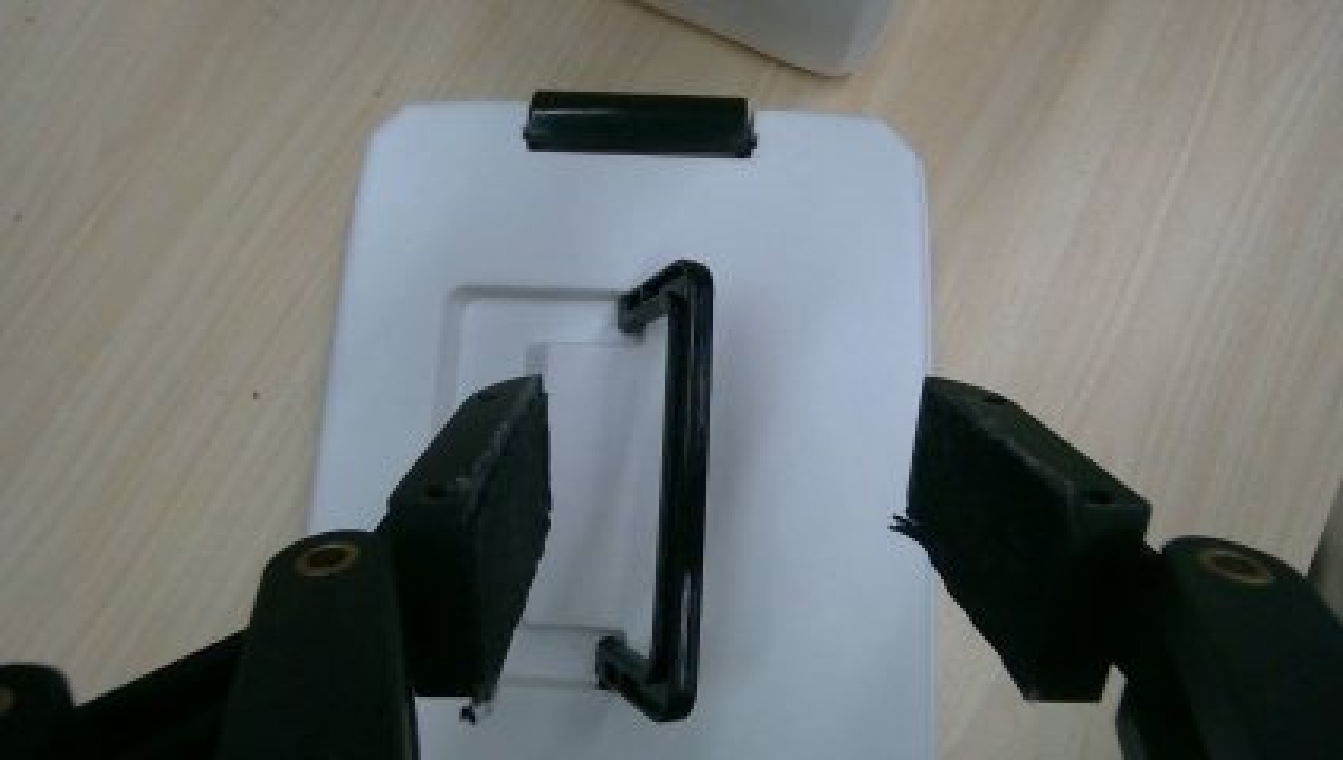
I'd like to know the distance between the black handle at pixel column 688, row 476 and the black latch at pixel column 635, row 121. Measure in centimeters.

11.6 centimeters

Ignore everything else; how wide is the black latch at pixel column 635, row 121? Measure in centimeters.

1.9 centimeters

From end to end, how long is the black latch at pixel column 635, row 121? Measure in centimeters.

6.8 centimeters

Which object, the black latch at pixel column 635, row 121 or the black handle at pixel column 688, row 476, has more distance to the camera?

the black latch

